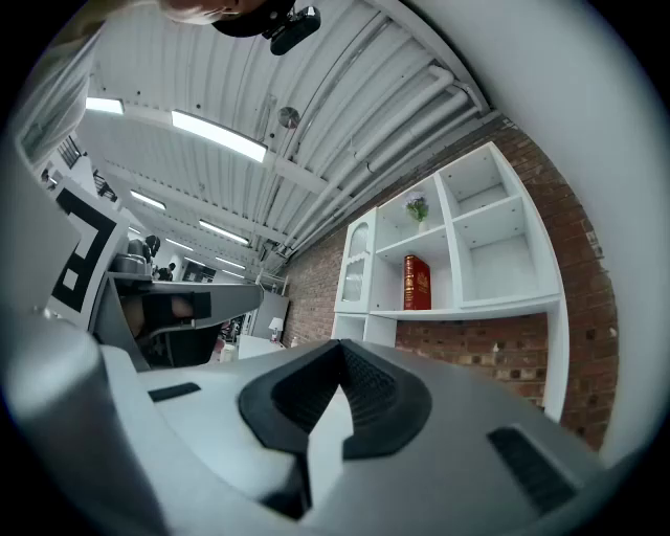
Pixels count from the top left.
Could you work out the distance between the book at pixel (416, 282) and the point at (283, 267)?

428.8 cm

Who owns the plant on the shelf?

I can't tell from the photo who owns it.

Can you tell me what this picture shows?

It is a wide, fisheye view past a gripper of an indoor space with a white shelving unit against a brick wall, a pale ribbed ceiling with pipes, and strip lights.

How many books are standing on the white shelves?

Just one.

